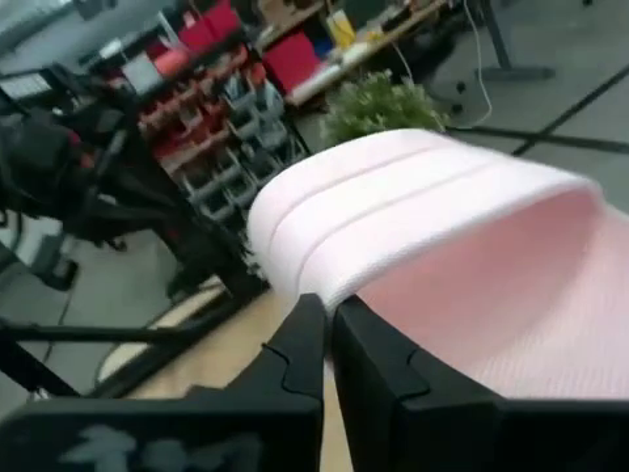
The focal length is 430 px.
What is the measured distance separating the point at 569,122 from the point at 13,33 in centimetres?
434.3

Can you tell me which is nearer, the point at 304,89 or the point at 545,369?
the point at 545,369

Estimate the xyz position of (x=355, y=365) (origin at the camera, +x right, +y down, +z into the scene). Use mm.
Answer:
(7, 24, 79)

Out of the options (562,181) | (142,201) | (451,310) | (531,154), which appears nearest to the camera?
(562,181)

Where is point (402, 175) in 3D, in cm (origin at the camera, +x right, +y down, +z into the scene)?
(2.8, -2.0, 13.9)

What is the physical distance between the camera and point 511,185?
0.426ft

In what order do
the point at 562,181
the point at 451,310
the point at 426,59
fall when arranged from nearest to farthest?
1. the point at 562,181
2. the point at 451,310
3. the point at 426,59

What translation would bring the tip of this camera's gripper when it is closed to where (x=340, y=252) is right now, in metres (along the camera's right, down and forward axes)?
(0.004, -0.015, 0.001)

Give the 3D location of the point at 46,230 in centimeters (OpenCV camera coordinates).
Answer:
(-23.4, -0.5, 35.3)

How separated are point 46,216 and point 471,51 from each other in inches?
150.43

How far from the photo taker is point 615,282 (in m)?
0.152

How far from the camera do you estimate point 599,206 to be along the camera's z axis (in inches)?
6.03

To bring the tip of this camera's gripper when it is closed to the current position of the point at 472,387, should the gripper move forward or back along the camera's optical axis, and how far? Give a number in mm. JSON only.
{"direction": "back", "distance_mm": 48}

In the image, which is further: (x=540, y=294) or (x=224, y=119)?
(x=224, y=119)

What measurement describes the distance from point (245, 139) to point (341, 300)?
2.244 m

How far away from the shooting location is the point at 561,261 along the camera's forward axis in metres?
0.160

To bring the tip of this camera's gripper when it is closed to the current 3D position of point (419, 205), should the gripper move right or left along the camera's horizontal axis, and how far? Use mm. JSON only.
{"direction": "right", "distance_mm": 28}

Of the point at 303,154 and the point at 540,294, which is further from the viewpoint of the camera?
the point at 303,154

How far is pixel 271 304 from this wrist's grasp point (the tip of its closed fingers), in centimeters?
61.7

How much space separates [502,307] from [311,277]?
0.280 feet

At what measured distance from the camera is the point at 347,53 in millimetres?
2337

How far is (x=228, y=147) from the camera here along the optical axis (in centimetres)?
225.9

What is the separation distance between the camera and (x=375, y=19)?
268.3cm

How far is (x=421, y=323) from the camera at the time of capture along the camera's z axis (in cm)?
15.3

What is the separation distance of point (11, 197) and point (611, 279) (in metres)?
0.420

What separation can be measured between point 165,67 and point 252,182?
72.8 cm

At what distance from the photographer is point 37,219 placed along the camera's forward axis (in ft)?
1.166
